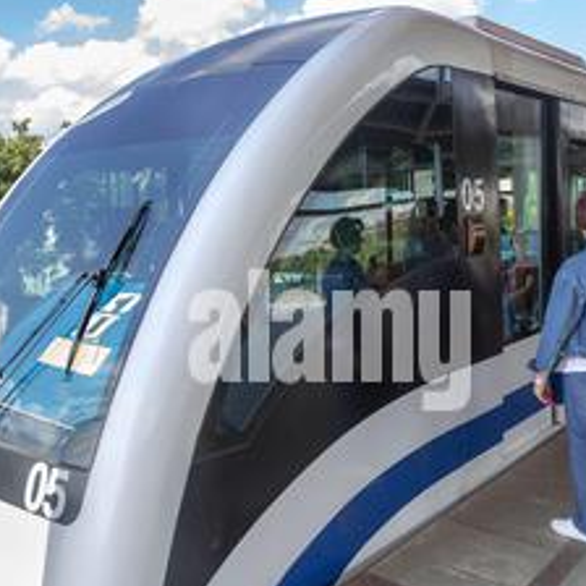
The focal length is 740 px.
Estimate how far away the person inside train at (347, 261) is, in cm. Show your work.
Edge pixels: (359, 218), (327, 305)
Actual size ≈ 35.5 cm
Size in pixels = √((359 − 327)² + (305 − 218)²) = 93 px
Depth = focal length × actual size ÷ size in pixels = 740 × 35.5 ÷ 93 = 282.5 cm
